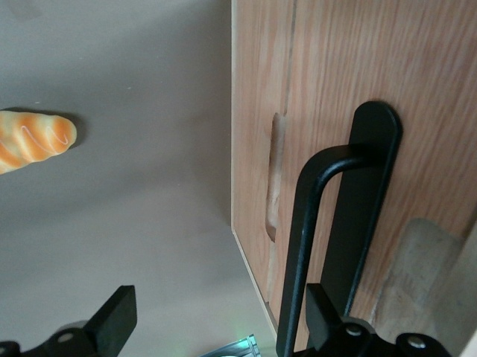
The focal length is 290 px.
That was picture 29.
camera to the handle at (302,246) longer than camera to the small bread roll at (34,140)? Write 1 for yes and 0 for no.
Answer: 0
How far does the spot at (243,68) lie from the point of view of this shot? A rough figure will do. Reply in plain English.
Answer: The camera sees the spot at (243,68) at a depth of 313mm.
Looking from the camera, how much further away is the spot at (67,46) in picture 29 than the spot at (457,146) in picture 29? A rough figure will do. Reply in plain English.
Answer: The extra depth of the spot at (67,46) in picture 29 over the spot at (457,146) in picture 29 is 203mm.
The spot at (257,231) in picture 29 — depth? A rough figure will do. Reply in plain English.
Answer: Along the camera's viewing axis, the spot at (257,231) in picture 29 is 326mm out.
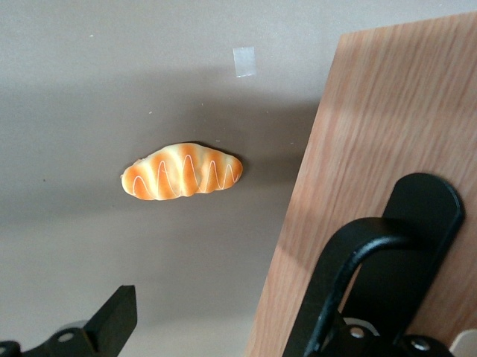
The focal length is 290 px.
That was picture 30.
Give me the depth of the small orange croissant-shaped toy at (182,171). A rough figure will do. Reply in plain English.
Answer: The small orange croissant-shaped toy at (182,171) lies at roughly 315mm from the camera.
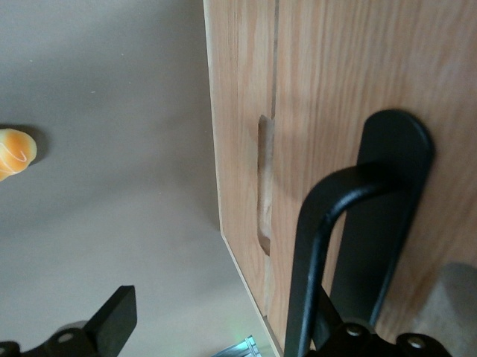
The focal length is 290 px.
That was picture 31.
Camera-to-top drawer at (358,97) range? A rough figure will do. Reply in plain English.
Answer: In this image, the depth of the top drawer at (358,97) is roughly 117mm.
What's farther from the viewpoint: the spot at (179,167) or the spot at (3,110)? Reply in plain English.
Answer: Seen from the camera, of the spot at (179,167) and the spot at (3,110) the further one is the spot at (179,167).
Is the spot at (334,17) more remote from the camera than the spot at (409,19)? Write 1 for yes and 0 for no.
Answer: 1
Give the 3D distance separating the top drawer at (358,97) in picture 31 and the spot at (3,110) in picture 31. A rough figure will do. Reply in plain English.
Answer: Measured point to point, the top drawer at (358,97) in picture 31 and the spot at (3,110) in picture 31 are 318mm apart.
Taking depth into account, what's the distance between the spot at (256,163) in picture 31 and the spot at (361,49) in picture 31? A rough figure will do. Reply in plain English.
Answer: The distance separating the spot at (256,163) in picture 31 and the spot at (361,49) in picture 31 is roughly 140mm.
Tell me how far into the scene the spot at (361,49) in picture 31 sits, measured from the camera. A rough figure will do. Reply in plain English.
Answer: Relative to the camera, the spot at (361,49) in picture 31 sits at a depth of 110mm.
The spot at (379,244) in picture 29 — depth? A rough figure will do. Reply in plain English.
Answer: The spot at (379,244) in picture 29 appears at a camera distance of 137mm.
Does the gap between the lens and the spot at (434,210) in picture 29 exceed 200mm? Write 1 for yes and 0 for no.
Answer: 0
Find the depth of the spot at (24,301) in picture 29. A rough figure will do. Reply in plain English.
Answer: Looking through the camera, the spot at (24,301) in picture 29 is about 430mm away.
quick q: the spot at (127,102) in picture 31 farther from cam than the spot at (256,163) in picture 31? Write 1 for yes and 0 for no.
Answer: 1
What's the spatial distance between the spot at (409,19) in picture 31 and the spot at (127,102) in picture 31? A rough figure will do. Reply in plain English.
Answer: A string stretched from the spot at (409,19) in picture 31 to the spot at (127,102) in picture 31 would measure 279mm.
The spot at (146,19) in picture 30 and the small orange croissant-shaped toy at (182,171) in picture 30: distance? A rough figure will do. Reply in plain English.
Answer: The distance separating the spot at (146,19) in picture 30 and the small orange croissant-shaped toy at (182,171) in picture 30 is roughly 157mm.
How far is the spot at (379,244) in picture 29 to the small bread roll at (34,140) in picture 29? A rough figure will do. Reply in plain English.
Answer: A string stretched from the spot at (379,244) in picture 29 to the small bread roll at (34,140) in picture 29 would measure 336mm.
